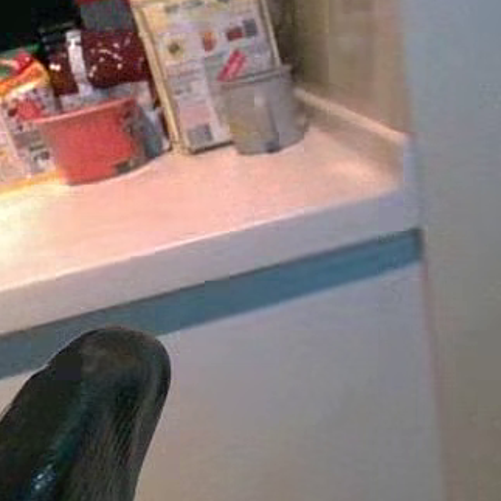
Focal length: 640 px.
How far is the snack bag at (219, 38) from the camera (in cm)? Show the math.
True size ≈ 14.8 cm
Edge pixels: (148, 56), (272, 26)
Size in pixels = √((272 − 148)² + (56 − 26)²) = 128 px
Distance = focal length × true size / size in pixels = 640 × 14.8 / 128 = 74.0 cm
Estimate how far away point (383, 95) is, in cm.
49.9
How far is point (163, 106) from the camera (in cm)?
79.5
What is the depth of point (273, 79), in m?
0.674
